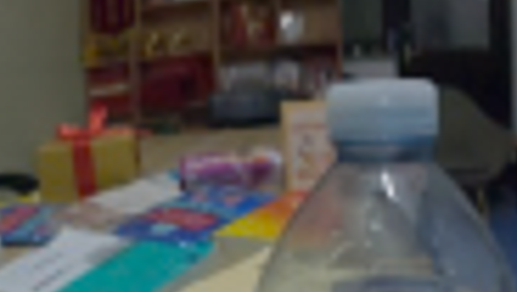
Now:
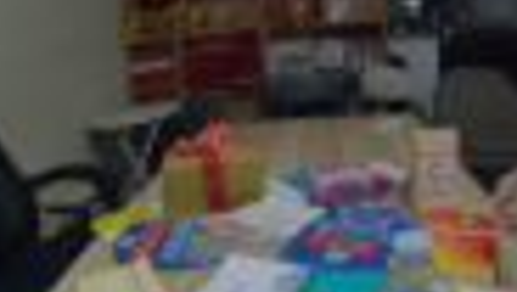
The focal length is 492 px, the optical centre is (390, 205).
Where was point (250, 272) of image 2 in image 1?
[75, 243]
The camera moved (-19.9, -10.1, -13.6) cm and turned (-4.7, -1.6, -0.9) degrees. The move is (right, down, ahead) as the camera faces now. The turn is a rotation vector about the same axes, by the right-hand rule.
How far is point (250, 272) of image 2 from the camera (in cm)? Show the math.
Same point in image 1: (75, 243)
Lens distortion: too large to triangulate
Depth ≈ 70.7 cm
